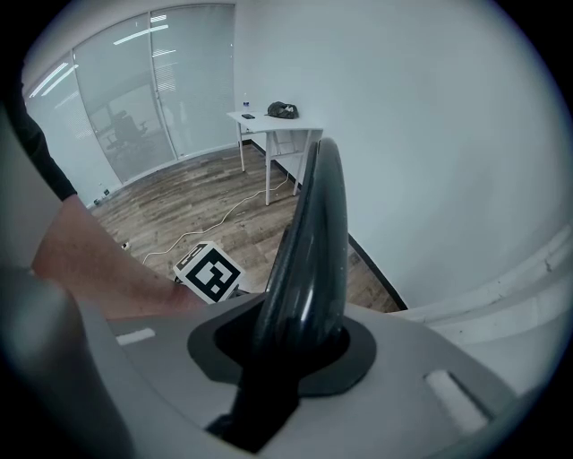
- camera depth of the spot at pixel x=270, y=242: 1.175 metres
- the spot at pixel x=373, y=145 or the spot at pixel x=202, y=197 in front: the spot at pixel x=373, y=145
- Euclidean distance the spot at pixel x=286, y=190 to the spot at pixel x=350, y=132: 0.947 metres
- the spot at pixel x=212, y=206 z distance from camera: 1.372 metres
